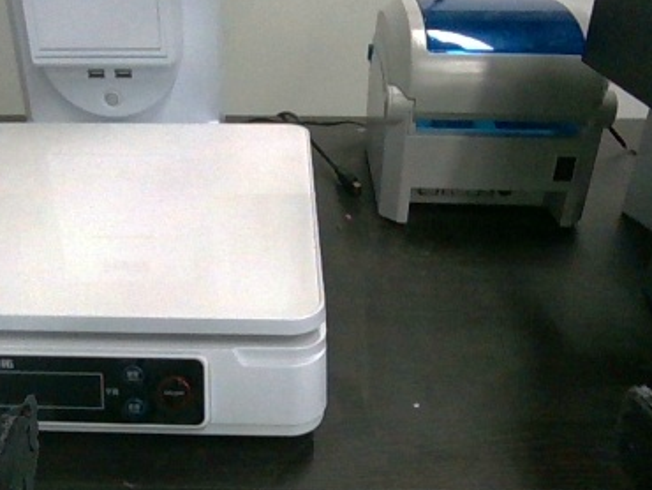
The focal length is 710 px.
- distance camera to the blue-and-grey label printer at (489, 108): 0.574 metres
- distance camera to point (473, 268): 0.570 metres
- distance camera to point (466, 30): 0.573 metres
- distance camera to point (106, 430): 0.359 metres
